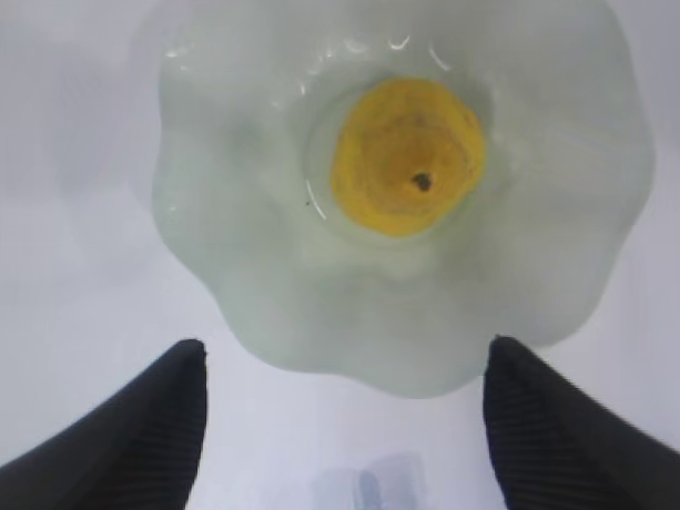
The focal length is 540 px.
From where this photo was taken, how far away is the pale-green plate at (237, 241)? A rough figure will do. (Use "unknown" if it's out of view.)

29 cm

